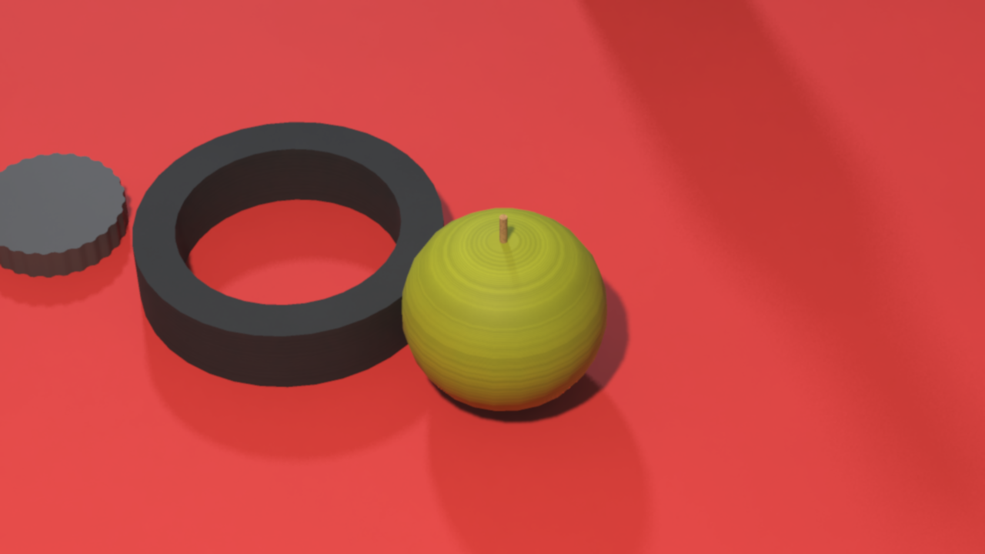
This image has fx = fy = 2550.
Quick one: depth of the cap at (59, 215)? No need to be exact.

Approx. 0.88m.

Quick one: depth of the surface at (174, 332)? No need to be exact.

Approx. 0.84m.

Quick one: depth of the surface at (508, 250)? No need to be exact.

Approx. 0.79m.

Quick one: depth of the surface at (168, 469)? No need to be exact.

Approx. 0.81m.

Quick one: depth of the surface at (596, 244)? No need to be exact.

Approx. 0.88m.

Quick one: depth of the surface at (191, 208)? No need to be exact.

Approx. 0.87m.

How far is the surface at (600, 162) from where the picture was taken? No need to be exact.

Approx. 0.91m.

